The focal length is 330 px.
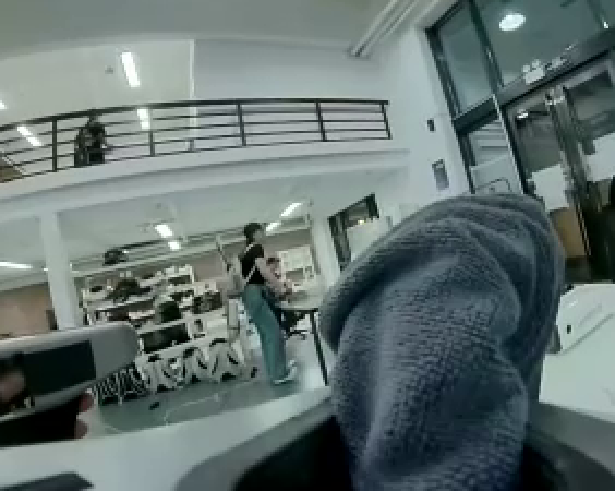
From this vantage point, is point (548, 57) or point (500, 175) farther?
point (500, 175)

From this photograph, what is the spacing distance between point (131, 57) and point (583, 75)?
6.23 meters

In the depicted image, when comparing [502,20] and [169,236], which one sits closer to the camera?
[502,20]

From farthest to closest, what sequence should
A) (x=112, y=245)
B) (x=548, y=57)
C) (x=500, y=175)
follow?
(x=112, y=245) → (x=500, y=175) → (x=548, y=57)

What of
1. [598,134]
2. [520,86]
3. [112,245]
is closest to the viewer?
[598,134]

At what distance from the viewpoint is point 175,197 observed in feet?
14.98

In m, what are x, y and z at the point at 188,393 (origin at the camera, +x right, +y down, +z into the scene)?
(-1.336, 1.578, 3.539)

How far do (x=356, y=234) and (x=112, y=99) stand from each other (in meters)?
5.10

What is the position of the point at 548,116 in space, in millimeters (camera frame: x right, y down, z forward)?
(2815, -1584, 3069)

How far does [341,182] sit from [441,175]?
1797 millimetres

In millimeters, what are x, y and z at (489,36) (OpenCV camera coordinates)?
(2388, -3001, 3625)

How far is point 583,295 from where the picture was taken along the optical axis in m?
0.58

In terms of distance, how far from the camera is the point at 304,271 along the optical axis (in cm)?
778.6

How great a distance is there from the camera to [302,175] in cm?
487.9

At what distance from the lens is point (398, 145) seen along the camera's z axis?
5264 mm

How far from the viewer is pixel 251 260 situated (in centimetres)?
339.2

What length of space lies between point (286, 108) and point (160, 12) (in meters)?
2.46

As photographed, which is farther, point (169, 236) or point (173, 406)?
point (169, 236)

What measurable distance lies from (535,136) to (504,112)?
22.60 inches

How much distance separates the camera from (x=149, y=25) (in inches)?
172.17

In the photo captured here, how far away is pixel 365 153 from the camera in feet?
16.96

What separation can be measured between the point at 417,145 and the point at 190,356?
444.4 cm

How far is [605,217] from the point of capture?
1104mm
